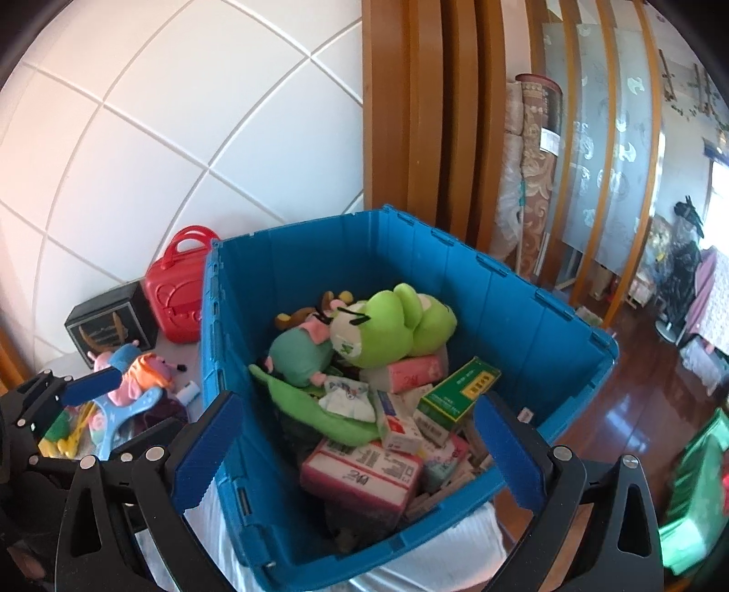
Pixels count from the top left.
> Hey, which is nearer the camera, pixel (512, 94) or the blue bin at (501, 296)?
the blue bin at (501, 296)
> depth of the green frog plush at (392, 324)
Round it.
~36 cm
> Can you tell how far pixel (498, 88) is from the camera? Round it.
~60 cm
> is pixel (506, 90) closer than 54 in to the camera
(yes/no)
yes
